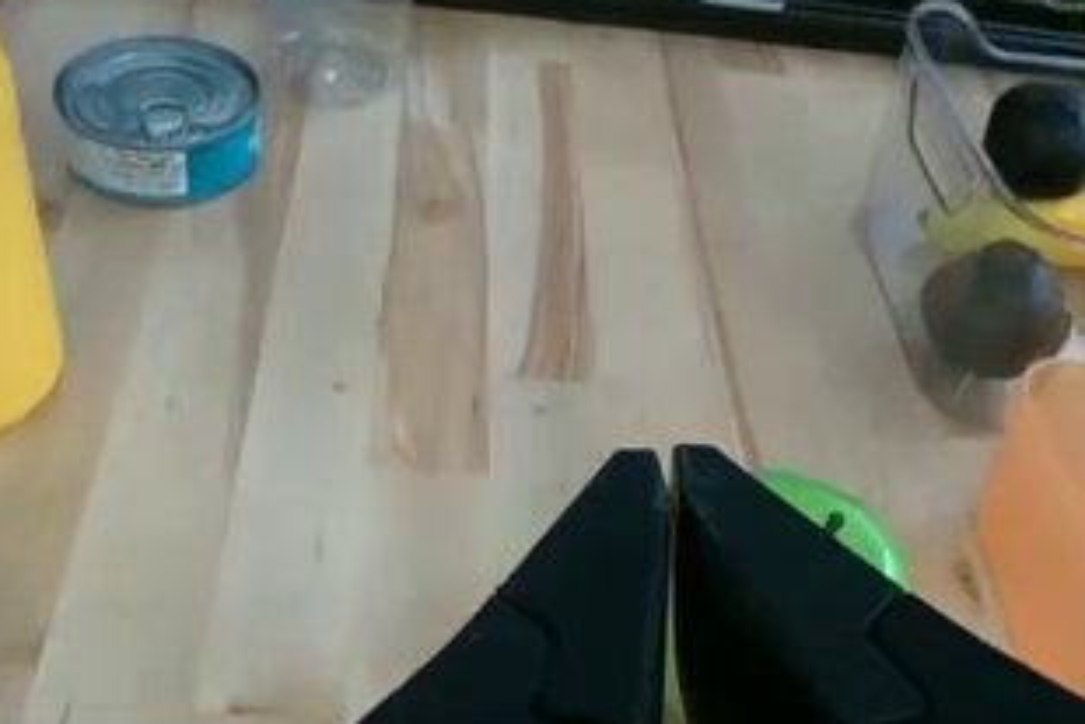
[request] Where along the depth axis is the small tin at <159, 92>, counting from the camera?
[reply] 490 millimeters.
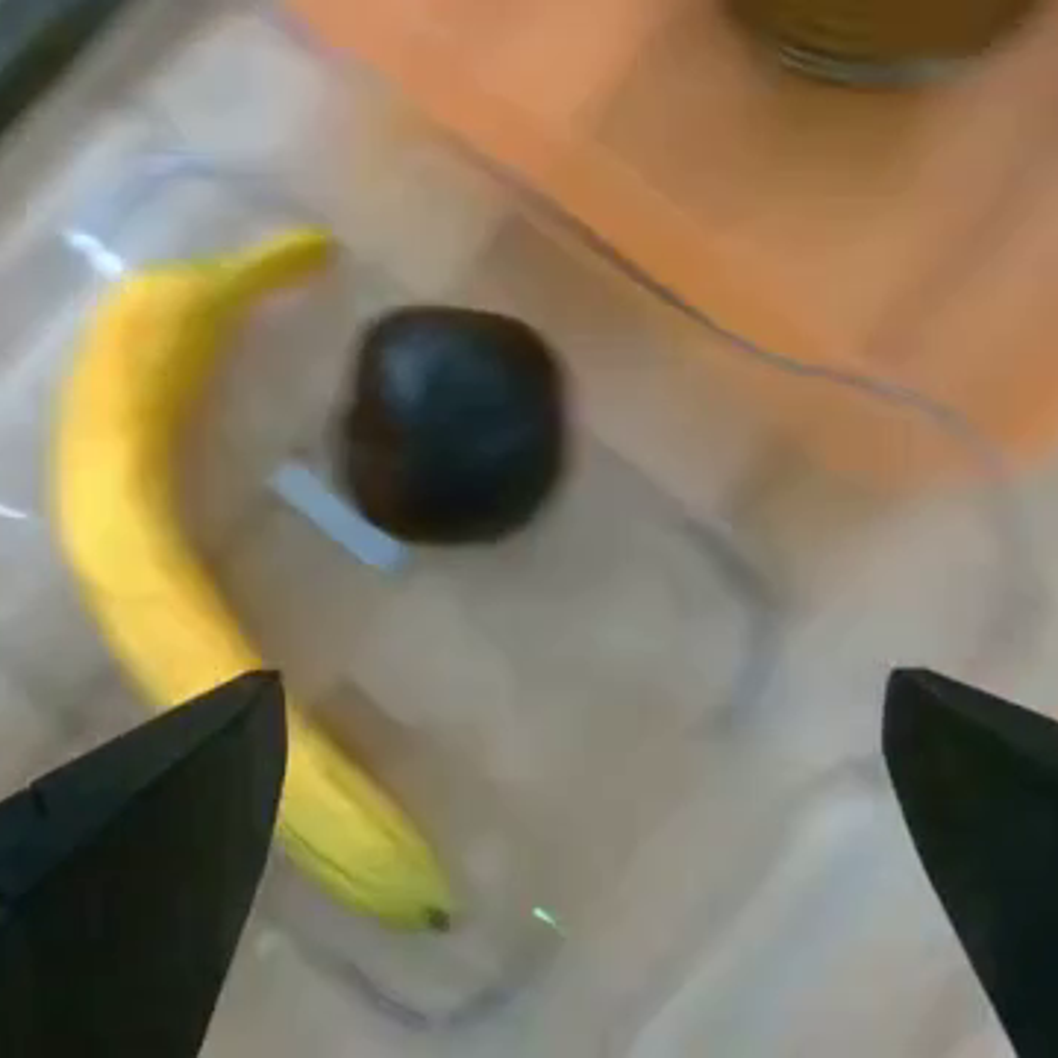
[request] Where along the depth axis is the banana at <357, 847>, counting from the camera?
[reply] 211 millimeters.
